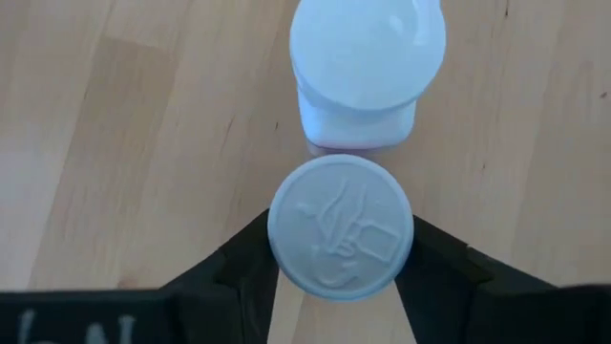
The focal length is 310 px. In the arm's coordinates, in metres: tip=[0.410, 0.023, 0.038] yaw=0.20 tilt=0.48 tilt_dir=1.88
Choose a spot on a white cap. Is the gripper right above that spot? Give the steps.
White cap: at (340, 223)
Where the gripper would land: (334, 224)
Gap right in the picture ≈ 0.000 m
Gap up in the picture ≈ 0.002 m
Picture right, in the arm's axes = (cos(yaw), sin(yaw)) = (cos(0.20), sin(0.20)) = (0.980, 0.199)
Picture up, in the arm's axes = (-sin(yaw), cos(yaw)) = (-0.199, 0.980)
Move = gap right · picture right + gap up · picture up = 0.000 · (0.980, 0.199) + 0.002 · (-0.199, 0.980) = (0.000, 0.002) m
New position = tip + move = (0.410, 0.023) + (0.000, 0.002) = (0.410, 0.025) m
Distance to move = √(0.000² + 0.002²) = 0.002 m
Lined up (within 0.02 m)? 0.002 < 0.02, so yes
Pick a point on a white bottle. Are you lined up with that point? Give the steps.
White bottle: at (368, 43)
Where the gripper would land: (334, 224)
Gap right in the picture ≈ 0.007 m
Gap up in the picture ≈ 0.045 m
Picture right, in the arm's axes = (cos(yaw), sin(yaw)) = (cos(0.20), sin(0.20)) = (0.980, 0.199)
Picture up, in the arm's axes = (-sin(yaw), cos(yaw)) = (-0.199, 0.980)
Move = gap right · picture right + gap up · picture up = 0.007 · (0.980, 0.199) + 0.045 · (-0.199, 0.980) = (-0.002, 0.045) m
New position = tip + move = (0.410, 0.023) + (-0.002, 0.045) = (0.408, 0.068) m
Distance to move = √((-0.002)² + 0.045²) = 0.045 m
Lined up (within 0.02 m)? 0.045 ≥ 0.02, so no
